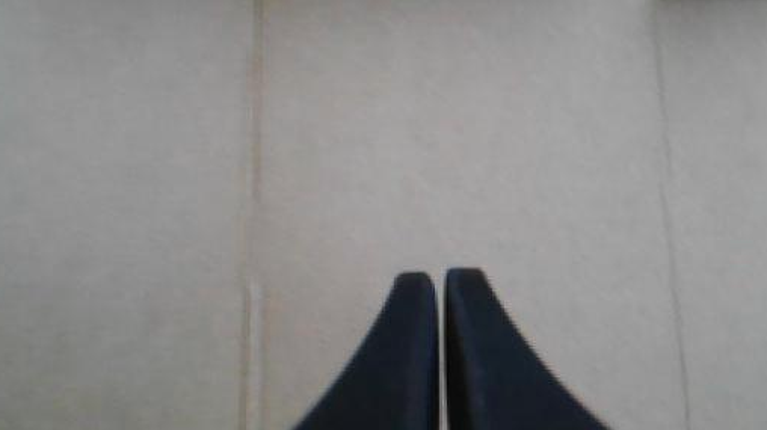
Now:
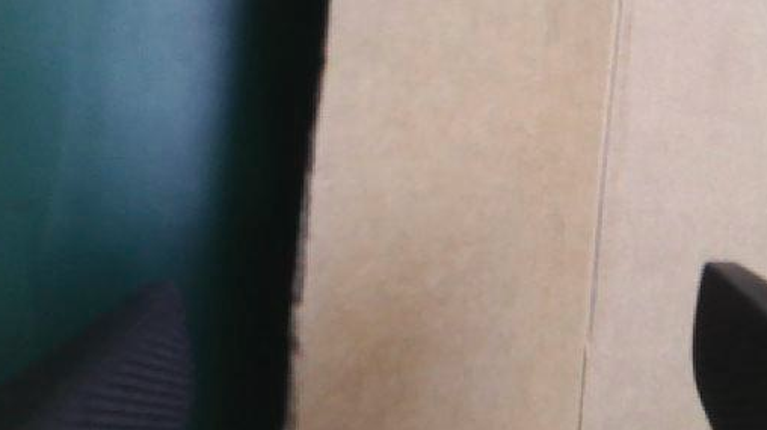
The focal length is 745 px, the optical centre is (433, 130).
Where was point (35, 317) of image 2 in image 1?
out of view
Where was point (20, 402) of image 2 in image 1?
on the gripper
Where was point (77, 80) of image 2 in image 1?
out of view
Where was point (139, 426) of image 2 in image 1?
on the gripper
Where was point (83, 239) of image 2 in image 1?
out of view
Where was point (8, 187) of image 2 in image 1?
out of view
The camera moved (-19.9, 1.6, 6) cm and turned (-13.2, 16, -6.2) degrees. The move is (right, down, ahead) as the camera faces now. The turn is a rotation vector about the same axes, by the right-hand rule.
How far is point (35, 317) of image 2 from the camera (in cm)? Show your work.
Match in image 1: out of view, so can't triangulate
Depth by eye ~ 13.7 cm
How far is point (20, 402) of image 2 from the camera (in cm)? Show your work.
Match in image 1: it moves with the camera, so can't triangulate
Depth by eye ~ 8.2 cm
